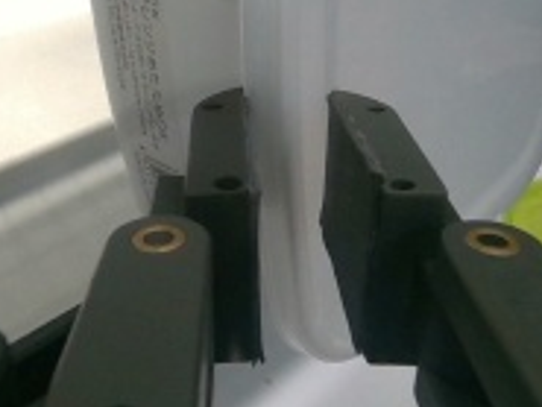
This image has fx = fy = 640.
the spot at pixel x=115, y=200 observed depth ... 0.415 m
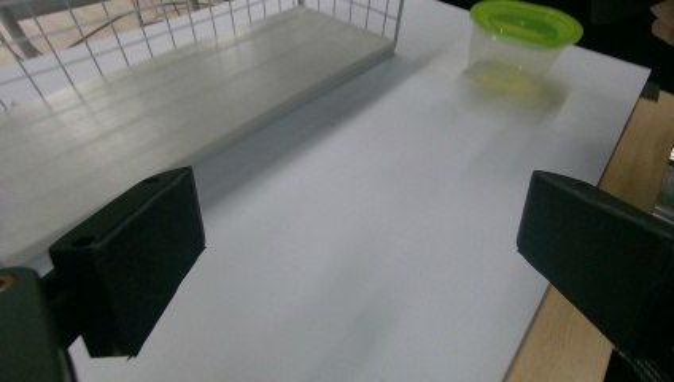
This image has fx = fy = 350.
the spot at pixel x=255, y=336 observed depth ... 0.181 m
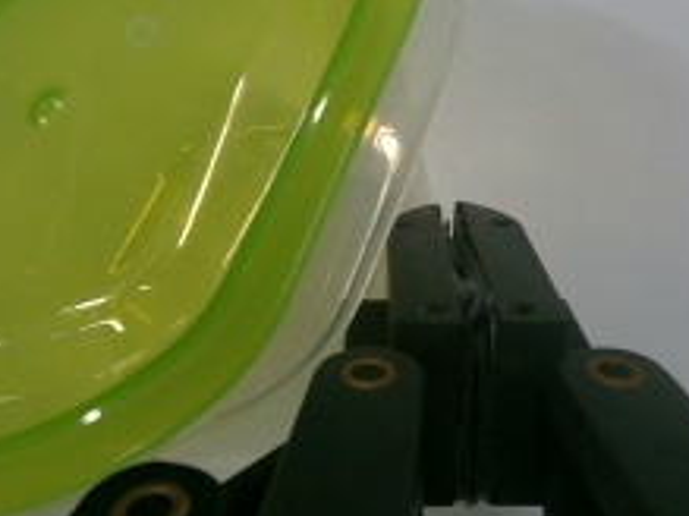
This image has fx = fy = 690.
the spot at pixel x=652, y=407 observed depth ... 0.064 m
